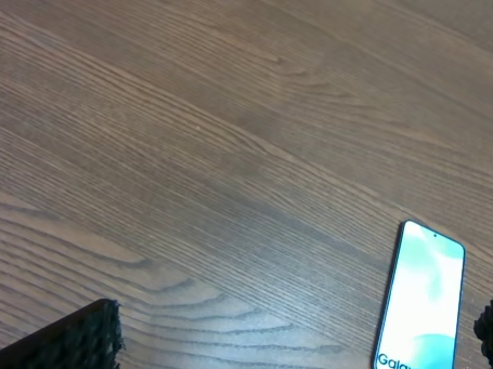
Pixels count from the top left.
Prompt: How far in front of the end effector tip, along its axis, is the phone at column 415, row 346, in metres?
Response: 0.15 m

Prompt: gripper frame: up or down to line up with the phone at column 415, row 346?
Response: down

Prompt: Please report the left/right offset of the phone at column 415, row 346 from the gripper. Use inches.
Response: 4 in right

